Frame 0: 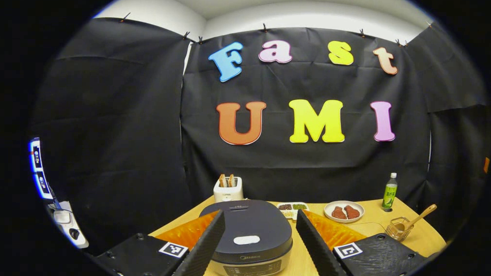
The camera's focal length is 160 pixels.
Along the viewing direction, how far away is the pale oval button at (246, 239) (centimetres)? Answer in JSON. {"estimate_cm": 24.3}
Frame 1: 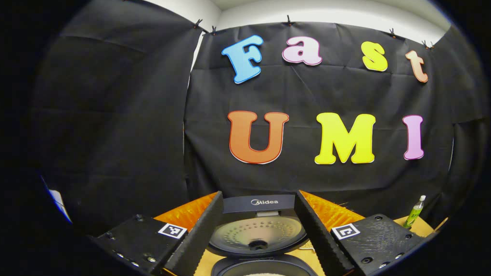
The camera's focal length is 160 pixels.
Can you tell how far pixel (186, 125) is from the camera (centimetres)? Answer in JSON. {"estimate_cm": 88.2}
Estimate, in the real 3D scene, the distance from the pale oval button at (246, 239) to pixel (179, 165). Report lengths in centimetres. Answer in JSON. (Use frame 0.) {"estimate_cm": 92.9}
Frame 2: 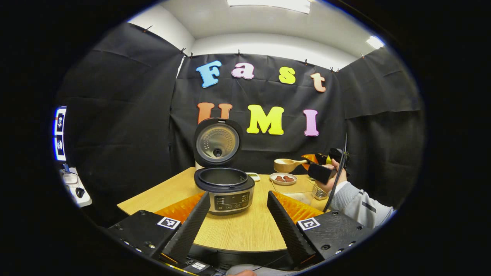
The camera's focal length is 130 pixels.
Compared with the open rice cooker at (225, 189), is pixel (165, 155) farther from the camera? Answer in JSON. {"estimate": true}
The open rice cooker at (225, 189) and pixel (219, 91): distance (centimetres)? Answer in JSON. {"estimate_cm": 105.8}
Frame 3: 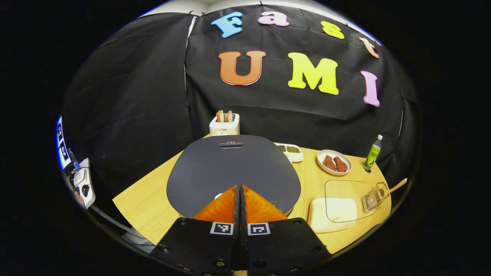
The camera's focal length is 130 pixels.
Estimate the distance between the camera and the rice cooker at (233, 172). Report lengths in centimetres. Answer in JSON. {"estimate_cm": 18.7}
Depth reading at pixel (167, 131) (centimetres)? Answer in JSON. {"estimate_cm": 81.6}
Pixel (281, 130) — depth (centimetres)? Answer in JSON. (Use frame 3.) {"estimate_cm": 83.2}
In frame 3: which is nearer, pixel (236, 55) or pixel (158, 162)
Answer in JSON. {"estimate": "pixel (236, 55)"}
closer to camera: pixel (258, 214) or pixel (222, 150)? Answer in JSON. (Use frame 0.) {"estimate": "pixel (258, 214)"}
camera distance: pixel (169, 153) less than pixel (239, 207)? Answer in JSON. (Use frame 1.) {"estimate": false}
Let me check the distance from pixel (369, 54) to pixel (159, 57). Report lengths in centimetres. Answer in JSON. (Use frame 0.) {"estimate_cm": 158.3}
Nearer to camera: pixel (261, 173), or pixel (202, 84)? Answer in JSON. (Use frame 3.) {"estimate": "pixel (261, 173)"}
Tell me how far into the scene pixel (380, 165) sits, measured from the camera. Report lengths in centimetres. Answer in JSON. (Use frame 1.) {"estimate_cm": 60.9}
